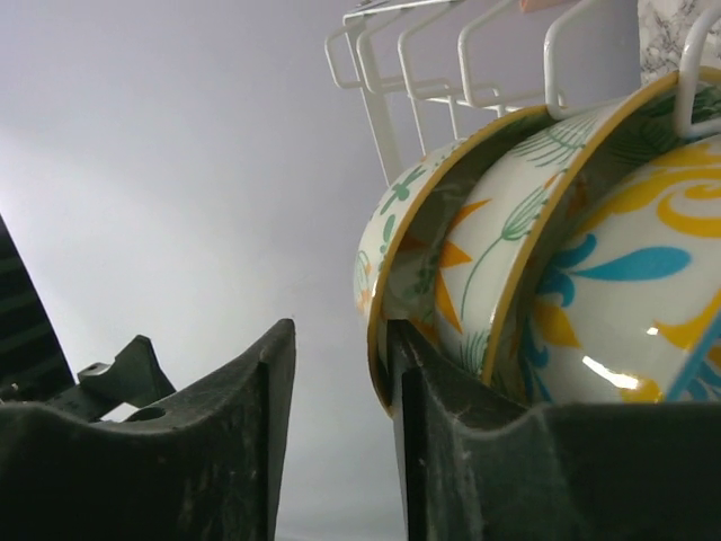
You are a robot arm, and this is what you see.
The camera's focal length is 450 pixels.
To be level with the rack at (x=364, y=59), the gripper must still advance eighteen centimetres.
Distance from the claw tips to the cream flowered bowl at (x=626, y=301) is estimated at nine centimetres.
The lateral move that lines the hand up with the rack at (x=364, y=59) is one centimetre to the right.
